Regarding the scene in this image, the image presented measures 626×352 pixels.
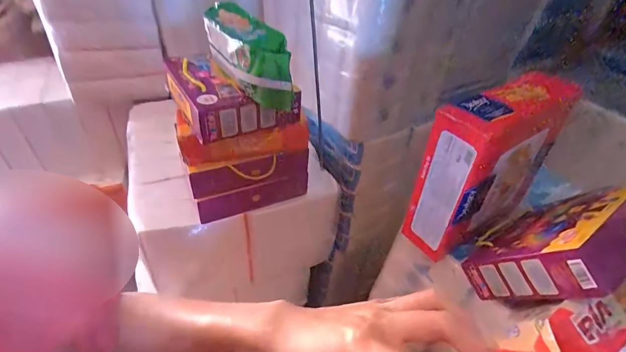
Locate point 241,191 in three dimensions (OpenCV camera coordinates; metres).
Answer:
(-0.145, 0.031, 0.699)

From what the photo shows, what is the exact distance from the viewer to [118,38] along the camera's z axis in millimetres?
796

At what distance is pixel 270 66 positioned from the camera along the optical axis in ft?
1.649

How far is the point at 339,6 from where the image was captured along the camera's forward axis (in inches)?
27.65

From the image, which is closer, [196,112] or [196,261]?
[196,112]

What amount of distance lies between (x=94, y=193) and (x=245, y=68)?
2.998 ft

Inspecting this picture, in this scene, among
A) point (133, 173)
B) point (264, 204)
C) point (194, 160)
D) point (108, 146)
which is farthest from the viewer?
point (108, 146)

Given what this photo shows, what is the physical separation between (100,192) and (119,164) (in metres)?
0.133

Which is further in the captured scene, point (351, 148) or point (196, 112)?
point (351, 148)

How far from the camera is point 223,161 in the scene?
64.3 cm

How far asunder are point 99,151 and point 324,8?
0.817m

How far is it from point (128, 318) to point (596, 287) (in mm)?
514

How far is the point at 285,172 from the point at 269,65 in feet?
0.869

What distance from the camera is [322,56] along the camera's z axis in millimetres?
871

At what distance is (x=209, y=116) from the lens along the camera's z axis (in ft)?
1.795

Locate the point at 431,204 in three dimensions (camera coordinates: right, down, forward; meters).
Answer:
(0.199, 0.047, 0.575)

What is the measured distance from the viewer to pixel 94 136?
3.488 feet

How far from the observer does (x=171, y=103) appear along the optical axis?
0.998 metres

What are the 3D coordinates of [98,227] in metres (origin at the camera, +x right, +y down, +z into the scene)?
(-0.749, 0.178, 1.199)

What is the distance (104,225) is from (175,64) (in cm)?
82.2

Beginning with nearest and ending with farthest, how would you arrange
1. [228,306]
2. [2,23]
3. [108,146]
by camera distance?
[228,306]
[108,146]
[2,23]

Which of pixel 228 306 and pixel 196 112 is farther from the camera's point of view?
pixel 196 112

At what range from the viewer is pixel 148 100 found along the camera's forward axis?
0.994 m
